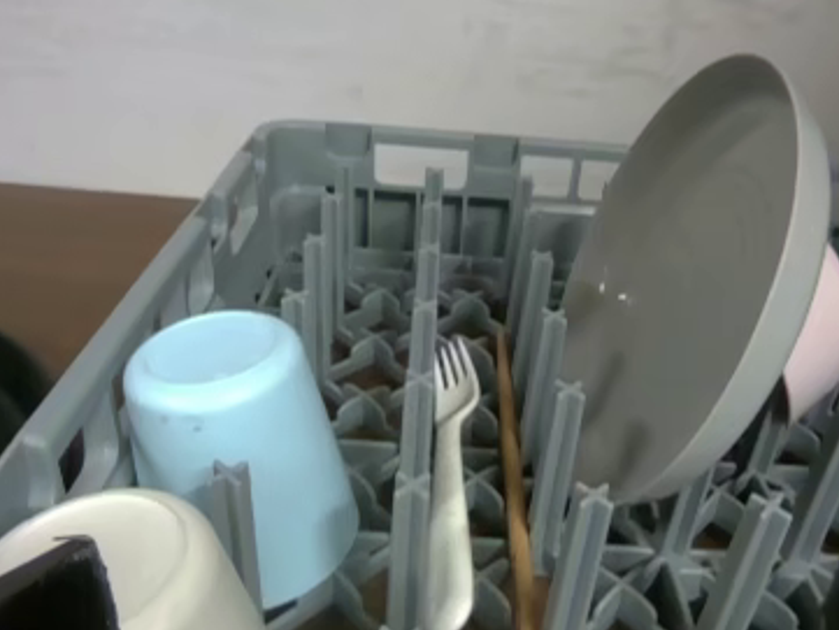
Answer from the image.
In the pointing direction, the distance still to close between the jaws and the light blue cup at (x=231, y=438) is 4.8 in.
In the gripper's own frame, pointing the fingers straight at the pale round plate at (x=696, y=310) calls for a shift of 3.6 in right and 2.3 in down.
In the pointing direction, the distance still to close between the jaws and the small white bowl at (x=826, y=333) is 8.8 in.
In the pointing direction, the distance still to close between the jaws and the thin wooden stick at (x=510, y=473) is 8.1 in.
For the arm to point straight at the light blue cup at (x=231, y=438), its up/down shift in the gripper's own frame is 2.4 in down.
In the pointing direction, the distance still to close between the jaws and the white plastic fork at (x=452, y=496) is 7.0 in.
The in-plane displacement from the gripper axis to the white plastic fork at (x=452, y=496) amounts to 0.3 in left and 5.0 in down.
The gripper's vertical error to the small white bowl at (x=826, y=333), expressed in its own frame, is 3.0 in down.
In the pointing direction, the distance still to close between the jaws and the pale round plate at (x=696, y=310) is 8.3 in.
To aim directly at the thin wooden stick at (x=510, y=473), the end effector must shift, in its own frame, down.
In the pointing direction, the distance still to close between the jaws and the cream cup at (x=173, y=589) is 1.9 in.
